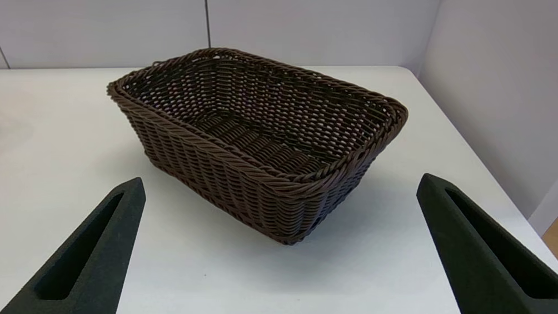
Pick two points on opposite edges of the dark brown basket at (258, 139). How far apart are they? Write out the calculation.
Real size ≈ 21.2 cm
Edge pixels: (204, 198), (280, 62)
Apparent size = √((280 - 204)² + (198 - 62)²) = 156 px
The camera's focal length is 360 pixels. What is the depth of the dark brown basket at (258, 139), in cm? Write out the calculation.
Depth = focal length · real size / apparent size = 360 · 21.2 / 156 = 48.9 cm
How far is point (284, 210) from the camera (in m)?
0.348
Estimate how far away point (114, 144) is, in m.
0.562
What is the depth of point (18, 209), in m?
0.453
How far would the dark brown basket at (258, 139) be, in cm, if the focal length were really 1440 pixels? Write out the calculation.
Depth = focal length · real size / apparent size = 1440 · 21.2 / 156 = 195.7 cm
